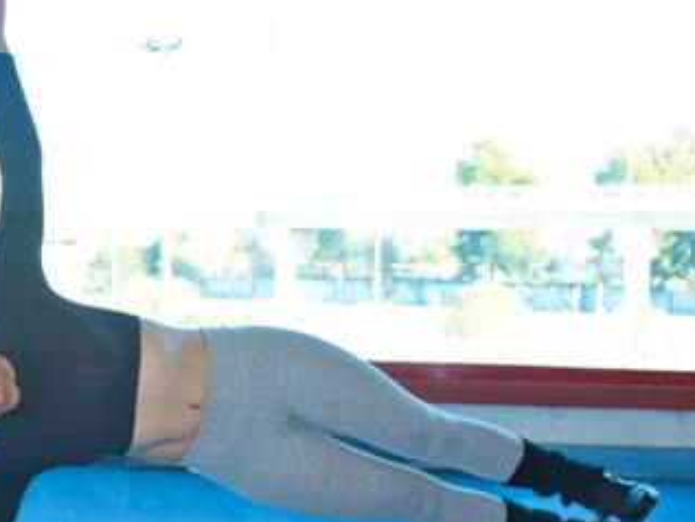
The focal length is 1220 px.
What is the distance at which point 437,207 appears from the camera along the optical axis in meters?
4.65

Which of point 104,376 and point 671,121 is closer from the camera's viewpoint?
point 104,376

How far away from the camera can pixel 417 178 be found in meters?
4.63

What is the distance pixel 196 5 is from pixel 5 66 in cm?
215

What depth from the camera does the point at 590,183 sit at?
4687 mm

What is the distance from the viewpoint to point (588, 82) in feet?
15.3

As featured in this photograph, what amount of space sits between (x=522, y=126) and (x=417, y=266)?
0.65 metres

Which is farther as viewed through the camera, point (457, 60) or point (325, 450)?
point (457, 60)

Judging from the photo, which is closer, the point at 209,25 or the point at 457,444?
the point at 457,444

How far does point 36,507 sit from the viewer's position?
3.51m

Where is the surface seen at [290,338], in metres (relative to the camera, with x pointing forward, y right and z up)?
(2.59, -0.12, -0.17)

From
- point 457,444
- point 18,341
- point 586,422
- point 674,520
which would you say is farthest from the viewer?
point 586,422

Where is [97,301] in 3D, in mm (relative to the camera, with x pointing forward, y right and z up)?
(4597, -954, -154)

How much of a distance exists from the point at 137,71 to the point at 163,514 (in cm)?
175

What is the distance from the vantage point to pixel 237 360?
249 cm

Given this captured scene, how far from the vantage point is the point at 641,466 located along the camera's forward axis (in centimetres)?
431

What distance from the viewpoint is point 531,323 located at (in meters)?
4.66

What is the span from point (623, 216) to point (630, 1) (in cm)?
79

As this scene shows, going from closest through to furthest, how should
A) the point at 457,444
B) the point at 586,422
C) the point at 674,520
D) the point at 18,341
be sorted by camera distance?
1. the point at 18,341
2. the point at 457,444
3. the point at 674,520
4. the point at 586,422

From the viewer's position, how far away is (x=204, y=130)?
4.55m

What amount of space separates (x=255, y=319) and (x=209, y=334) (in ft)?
6.86

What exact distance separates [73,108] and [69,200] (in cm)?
35

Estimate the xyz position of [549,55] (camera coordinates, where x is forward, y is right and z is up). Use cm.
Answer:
(466, 75, 76)
